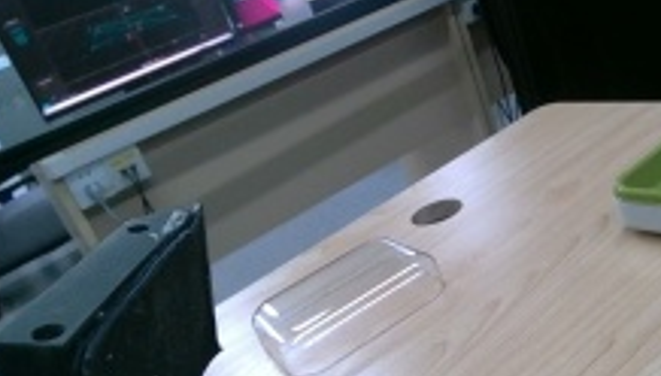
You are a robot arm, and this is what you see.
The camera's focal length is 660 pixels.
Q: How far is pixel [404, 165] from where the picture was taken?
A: approximately 145.9 cm
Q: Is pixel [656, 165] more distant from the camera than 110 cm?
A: no
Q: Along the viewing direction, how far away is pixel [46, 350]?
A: approximately 6.6 cm
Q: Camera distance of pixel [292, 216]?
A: approximately 137.4 cm
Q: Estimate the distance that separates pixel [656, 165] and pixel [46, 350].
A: approximately 46.8 cm
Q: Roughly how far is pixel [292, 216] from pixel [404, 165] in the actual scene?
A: approximately 27.9 cm
